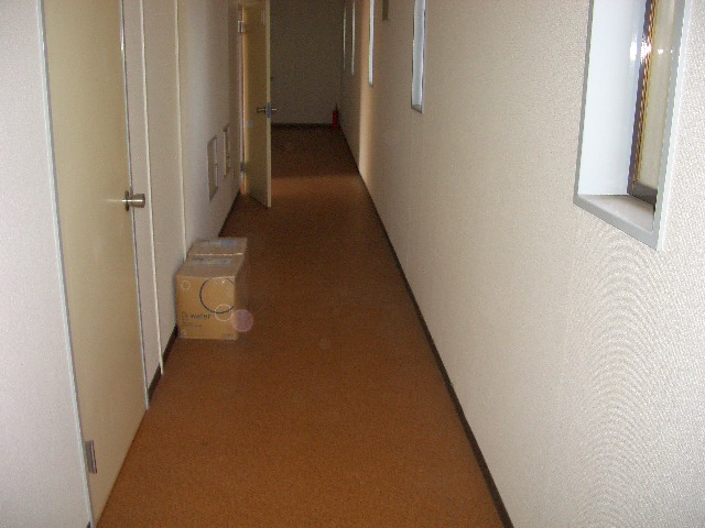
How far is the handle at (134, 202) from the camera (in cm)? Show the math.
Edges: (123, 201), (146, 201)
Real size: about 8.8 cm
Size in the image = 146 - 123 = 23 px
Focal length: about 710 px
Distance = focal length * real size / size in the image = 710 * 8.8 / 23 = 271.7 cm
